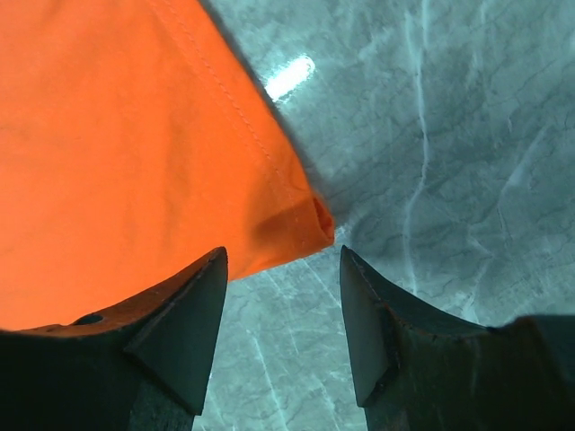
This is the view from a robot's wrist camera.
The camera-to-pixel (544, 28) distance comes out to 10cm.
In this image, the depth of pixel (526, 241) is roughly 13cm.
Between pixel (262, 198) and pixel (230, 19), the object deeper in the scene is pixel (262, 198).
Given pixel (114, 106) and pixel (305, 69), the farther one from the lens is pixel (114, 106).
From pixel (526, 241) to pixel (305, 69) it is 10cm.
